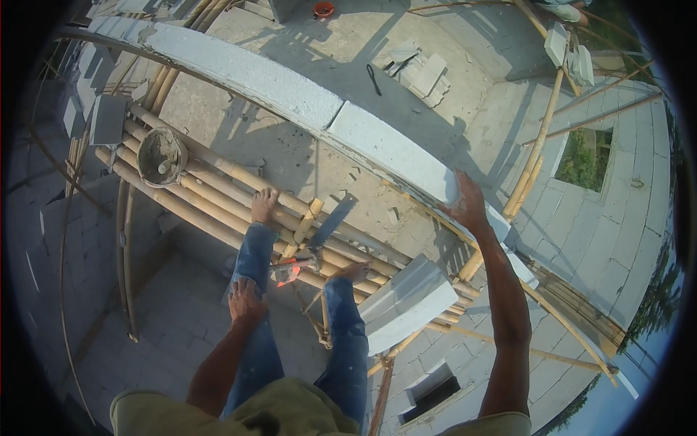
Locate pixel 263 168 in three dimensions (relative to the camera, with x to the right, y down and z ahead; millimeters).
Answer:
(-1002, -564, 2428)

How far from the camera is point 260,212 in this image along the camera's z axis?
2.889ft

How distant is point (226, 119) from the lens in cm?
214.6

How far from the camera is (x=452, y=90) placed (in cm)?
255.7

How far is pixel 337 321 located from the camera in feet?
2.47

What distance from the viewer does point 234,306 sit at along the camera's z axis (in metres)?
0.51

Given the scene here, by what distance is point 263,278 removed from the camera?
2.284 ft

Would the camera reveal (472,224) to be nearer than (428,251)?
Yes

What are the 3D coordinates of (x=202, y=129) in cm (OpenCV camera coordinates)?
(-178.5, -106.3, 214.3)

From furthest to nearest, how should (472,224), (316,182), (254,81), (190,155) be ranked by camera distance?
(316,182) → (190,155) → (472,224) → (254,81)

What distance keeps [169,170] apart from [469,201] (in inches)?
40.57

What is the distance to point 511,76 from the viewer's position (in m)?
2.12

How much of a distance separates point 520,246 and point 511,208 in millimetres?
373

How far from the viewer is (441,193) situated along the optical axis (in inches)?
19.02

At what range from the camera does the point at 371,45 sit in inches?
89.26

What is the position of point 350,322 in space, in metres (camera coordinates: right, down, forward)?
(0.003, 0.377, 0.736)

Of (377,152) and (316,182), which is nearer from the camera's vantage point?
(377,152)

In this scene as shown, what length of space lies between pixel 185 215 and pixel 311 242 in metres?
0.61

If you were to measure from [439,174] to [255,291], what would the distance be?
1.869ft

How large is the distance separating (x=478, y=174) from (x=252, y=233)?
234.2cm

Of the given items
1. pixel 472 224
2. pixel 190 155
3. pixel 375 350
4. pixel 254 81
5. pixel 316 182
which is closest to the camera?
pixel 254 81

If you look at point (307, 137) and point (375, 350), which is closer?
point (375, 350)

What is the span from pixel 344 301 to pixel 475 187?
0.65m
